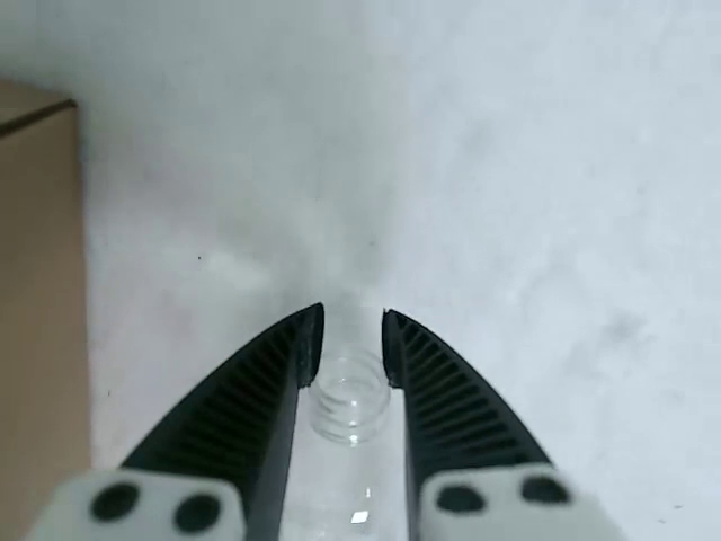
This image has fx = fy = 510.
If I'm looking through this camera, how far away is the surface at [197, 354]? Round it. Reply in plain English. The z-distance from the camera to the surface at [197, 354] is 7 inches.
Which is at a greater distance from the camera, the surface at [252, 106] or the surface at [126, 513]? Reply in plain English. Depth comparison of the surface at [252, 106] and the surface at [126, 513]: the farther is the surface at [252, 106].
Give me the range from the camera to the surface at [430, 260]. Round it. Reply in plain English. By my estimate, the surface at [430, 260] is 6 inches from the camera.
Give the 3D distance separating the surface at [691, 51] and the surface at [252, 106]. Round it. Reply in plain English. A string stretched from the surface at [691, 51] to the surface at [252, 106] would measure 4 inches.
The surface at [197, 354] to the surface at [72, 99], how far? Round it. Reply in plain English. The surface at [197, 354] and the surface at [72, 99] are 3 inches apart.
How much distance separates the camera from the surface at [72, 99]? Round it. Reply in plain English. The camera is separated from the surface at [72, 99] by 5 inches.
